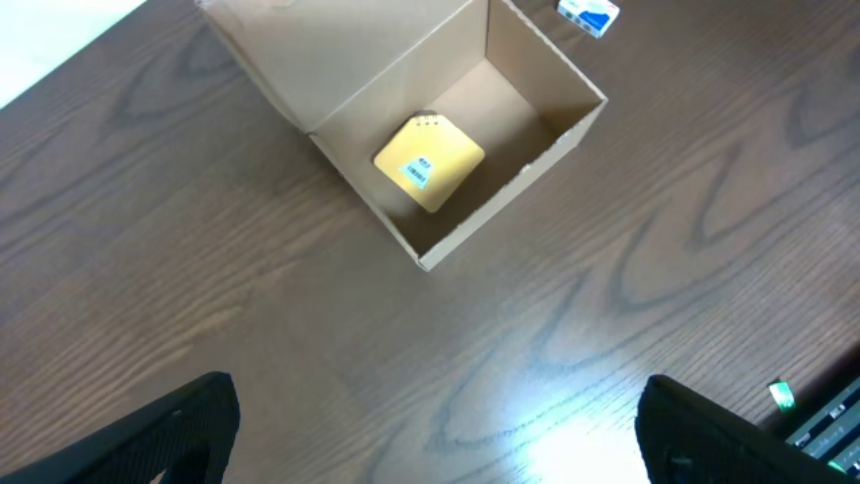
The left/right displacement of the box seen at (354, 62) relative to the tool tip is 6.4 cm to the left.
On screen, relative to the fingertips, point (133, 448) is lower.
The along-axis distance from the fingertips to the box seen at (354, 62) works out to 30.8 cm.
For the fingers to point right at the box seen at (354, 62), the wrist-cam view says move up.
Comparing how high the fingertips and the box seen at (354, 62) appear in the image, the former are lower.
